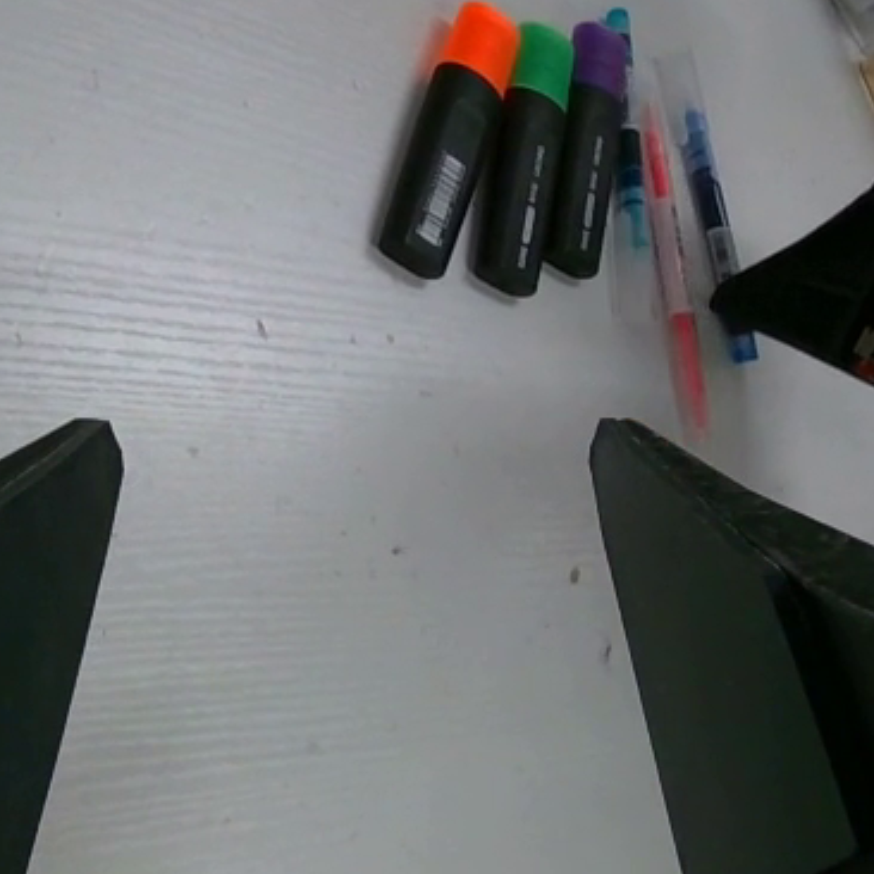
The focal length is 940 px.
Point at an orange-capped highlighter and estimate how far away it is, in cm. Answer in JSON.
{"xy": [464, 96], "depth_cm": 30.4}
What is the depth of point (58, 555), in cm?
11.9
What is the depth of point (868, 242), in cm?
31.6
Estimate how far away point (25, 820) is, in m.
0.109
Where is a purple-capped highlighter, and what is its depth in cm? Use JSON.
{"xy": [586, 177], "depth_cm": 33.3}
